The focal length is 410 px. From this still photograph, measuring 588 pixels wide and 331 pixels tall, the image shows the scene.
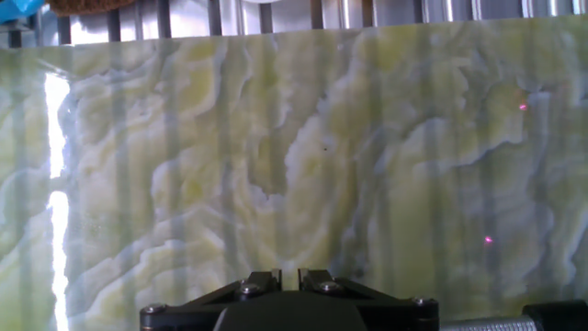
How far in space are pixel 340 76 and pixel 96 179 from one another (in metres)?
0.206

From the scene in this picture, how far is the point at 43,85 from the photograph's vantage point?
32.7cm

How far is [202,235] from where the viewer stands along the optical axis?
322 millimetres

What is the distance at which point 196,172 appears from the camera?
0.323m

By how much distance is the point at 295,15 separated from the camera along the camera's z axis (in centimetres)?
32.6

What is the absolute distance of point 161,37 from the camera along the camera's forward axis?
0.328m

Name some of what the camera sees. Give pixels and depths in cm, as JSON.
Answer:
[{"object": "green mat", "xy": [294, 165], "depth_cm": 32.2}]

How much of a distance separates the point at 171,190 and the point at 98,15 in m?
0.150

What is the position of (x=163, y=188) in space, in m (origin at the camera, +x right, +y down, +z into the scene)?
(-0.103, 0.020, 0.323)

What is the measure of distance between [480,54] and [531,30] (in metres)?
0.043

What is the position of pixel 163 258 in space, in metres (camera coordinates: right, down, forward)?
(-0.104, 0.075, 0.322)

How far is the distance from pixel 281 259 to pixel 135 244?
114 millimetres

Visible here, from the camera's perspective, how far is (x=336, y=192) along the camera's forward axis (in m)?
0.321

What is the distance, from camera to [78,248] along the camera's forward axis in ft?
1.062

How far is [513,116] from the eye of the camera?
0.320 m
